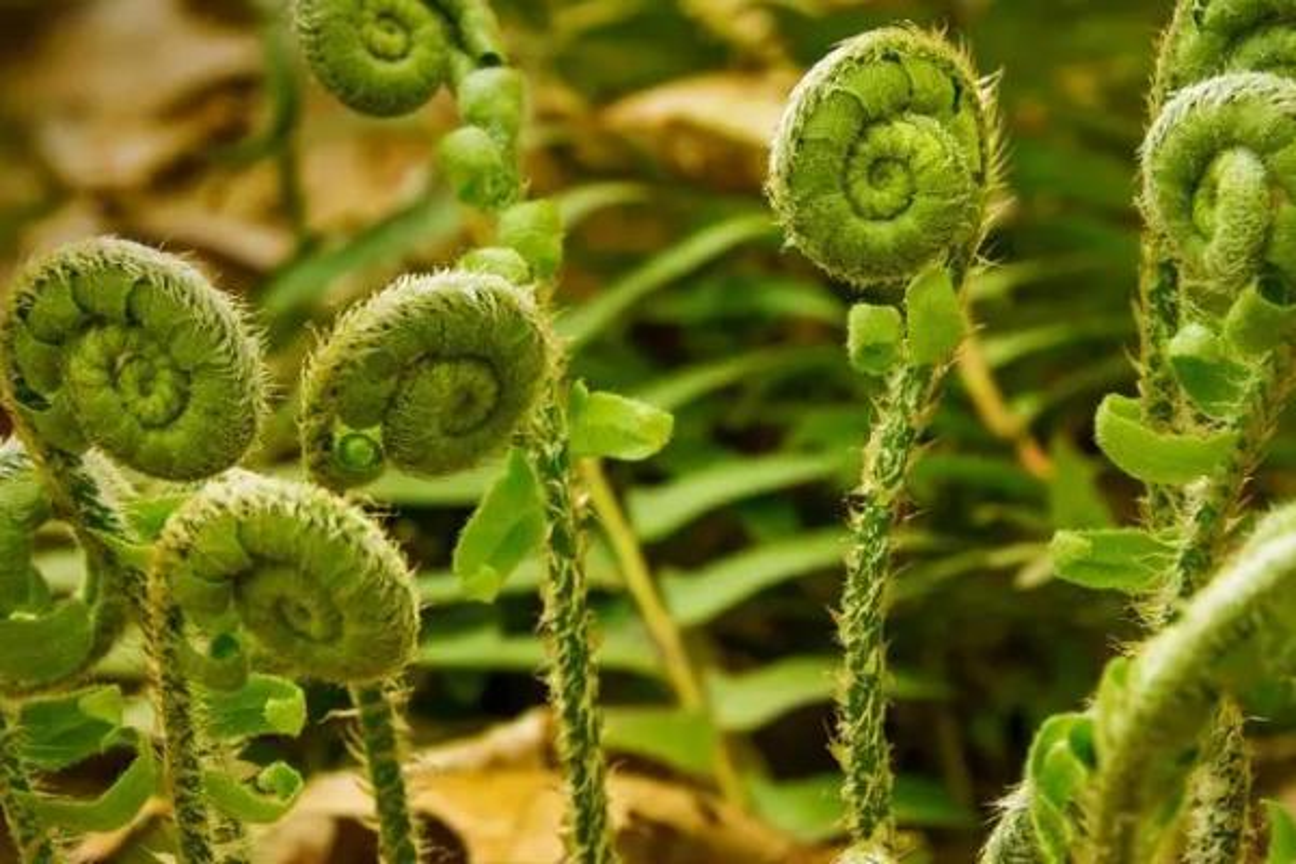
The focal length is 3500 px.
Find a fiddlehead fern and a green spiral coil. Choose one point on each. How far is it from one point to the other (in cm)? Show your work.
Fiddlehead fern: pixel (886, 230), depth ≈ 33.9 cm
Green spiral coil: pixel (290, 577), depth ≈ 31.8 cm
Gap in the image plane ≈ 6.4 cm
Depth gap = 33.9 − 31.8 = 2.1 cm
Distance = √(gap in the image plane² + depth gap²) = √(6.4² + 2.1²) = 6.7 cm
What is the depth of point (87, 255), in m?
0.33
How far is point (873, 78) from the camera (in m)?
0.34
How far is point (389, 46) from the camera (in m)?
0.38
